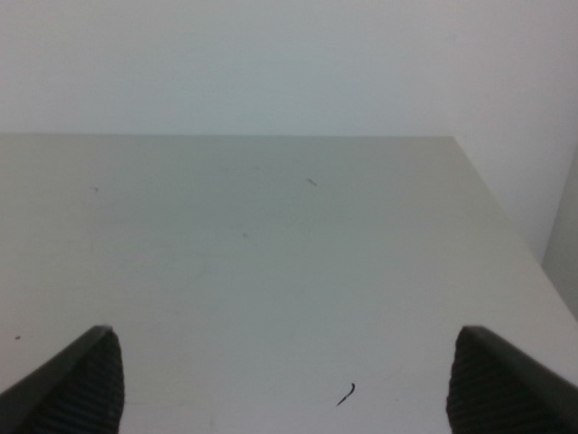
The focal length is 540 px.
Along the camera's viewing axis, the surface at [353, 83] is 611 mm out.
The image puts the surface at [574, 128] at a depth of 640 mm.
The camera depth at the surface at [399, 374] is 325 mm.
